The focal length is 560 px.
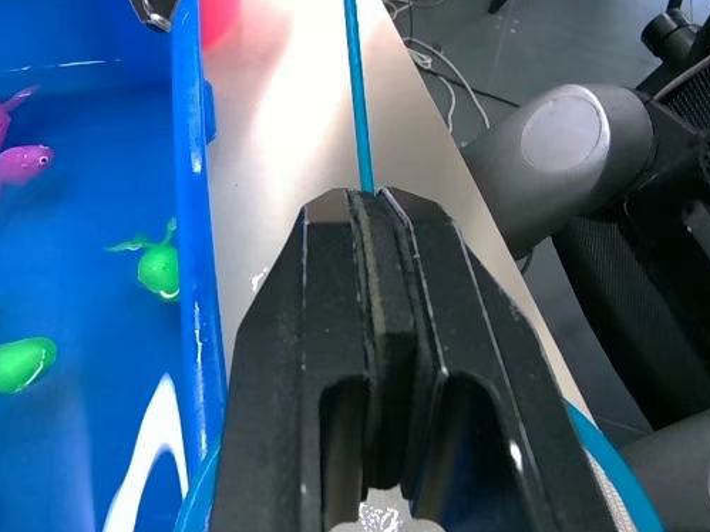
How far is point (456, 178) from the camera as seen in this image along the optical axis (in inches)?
12.28

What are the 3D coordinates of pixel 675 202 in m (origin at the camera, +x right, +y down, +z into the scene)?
(0.202, -0.040, 0.354)

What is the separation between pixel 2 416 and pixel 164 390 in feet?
0.185

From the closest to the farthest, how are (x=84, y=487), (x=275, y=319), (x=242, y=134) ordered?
(x=275, y=319), (x=84, y=487), (x=242, y=134)

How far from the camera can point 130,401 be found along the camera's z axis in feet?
0.666

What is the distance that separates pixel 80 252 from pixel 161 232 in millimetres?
33

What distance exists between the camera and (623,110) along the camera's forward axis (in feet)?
1.235

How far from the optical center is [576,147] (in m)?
0.380

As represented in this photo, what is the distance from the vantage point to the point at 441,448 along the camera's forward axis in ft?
0.205

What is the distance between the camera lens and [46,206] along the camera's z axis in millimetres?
232

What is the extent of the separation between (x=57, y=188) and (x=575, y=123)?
323 millimetres

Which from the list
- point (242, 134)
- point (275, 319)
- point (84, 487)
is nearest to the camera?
point (275, 319)

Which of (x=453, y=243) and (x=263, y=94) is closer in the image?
(x=453, y=243)

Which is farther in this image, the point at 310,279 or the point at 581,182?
the point at 581,182

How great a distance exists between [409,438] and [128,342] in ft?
0.574

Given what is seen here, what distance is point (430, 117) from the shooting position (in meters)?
0.331

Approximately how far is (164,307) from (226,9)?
201 mm

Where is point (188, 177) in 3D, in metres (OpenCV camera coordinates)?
(-0.050, -0.027, 0.165)

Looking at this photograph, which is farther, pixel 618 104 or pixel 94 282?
pixel 618 104

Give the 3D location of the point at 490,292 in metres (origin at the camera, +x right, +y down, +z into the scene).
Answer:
(0.016, 0.003, 0.066)

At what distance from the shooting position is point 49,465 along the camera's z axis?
191 mm

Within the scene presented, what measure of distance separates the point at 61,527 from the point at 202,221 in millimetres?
113

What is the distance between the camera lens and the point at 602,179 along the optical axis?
380 mm
